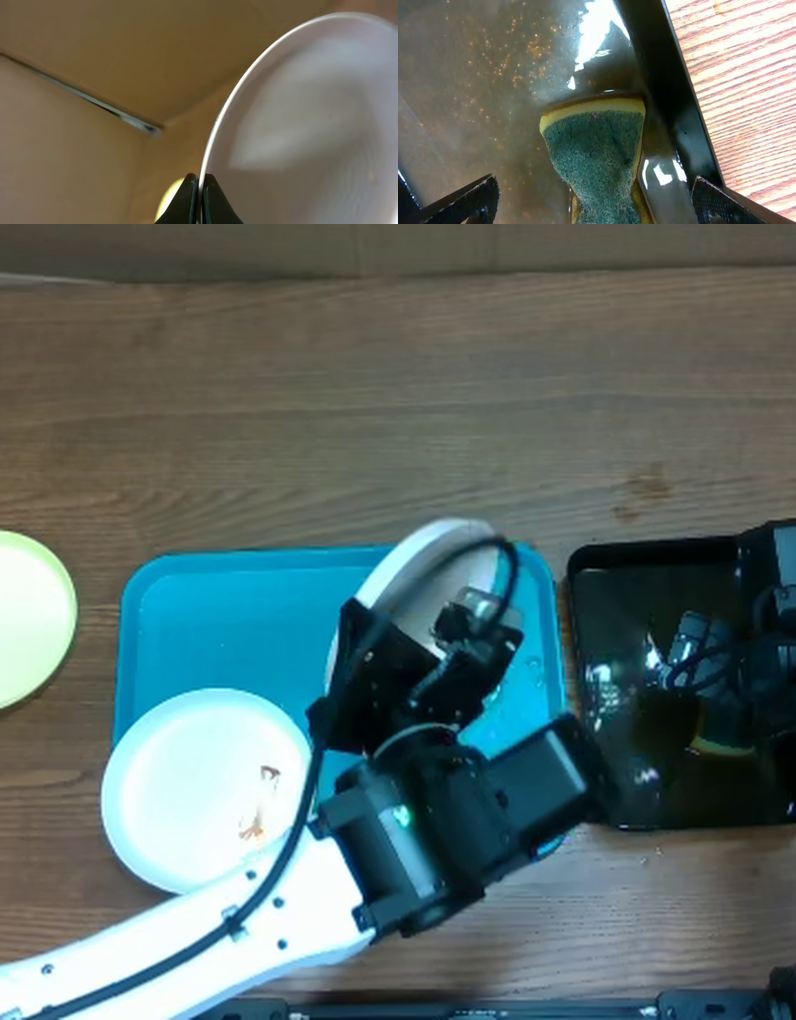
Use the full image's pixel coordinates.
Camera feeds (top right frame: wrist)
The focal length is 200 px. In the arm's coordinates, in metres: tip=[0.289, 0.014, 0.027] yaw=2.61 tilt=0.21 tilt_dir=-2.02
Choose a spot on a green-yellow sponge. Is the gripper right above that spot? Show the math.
Green-yellow sponge: pixel (594, 146)
Where the gripper would land: (594, 185)
Offset right in the image ~ 0.000 m
Offset up in the image ~ 0.018 m
Image right, in the arm's axes = (cos(yaw), sin(yaw)) = (cos(2.61), sin(2.61)) = (-0.862, 0.507)
Image up, in the arm's axes = (-sin(yaw), cos(yaw)) = (-0.507, -0.862)
Move = offset right * image right + offset up * image up = 0.000 * (-0.862, 0.507) + 0.018 * (-0.507, -0.862) = (-0.009, -0.016) m
Goal = tip + move = (0.289, 0.014) + (-0.009, -0.016) = (0.280, -0.002) m
Length of the move = sqrt((-0.009)**2 + (-0.016)**2) = 0.018 m
Lined up (within 0.02 m)? 0.018 < 0.02, so yes
